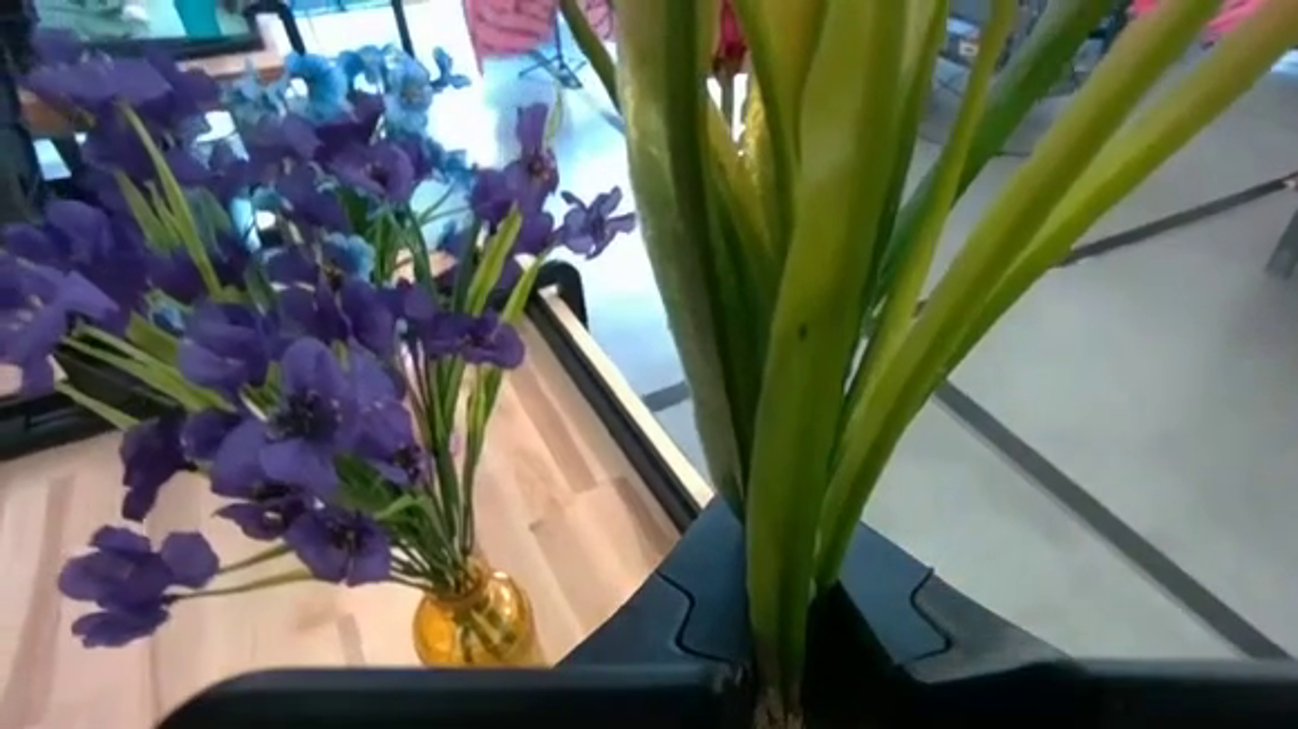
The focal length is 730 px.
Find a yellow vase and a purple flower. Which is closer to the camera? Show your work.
Yellow vase: pixel (475, 629), depth ≈ 38.3 cm
Purple flower: pixel (336, 537), depth ≈ 21.3 cm
Depths: 21.3 < 38.3
Closer to the camera: purple flower
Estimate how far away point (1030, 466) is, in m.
1.77
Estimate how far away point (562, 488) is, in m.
0.59
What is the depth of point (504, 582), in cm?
40.4
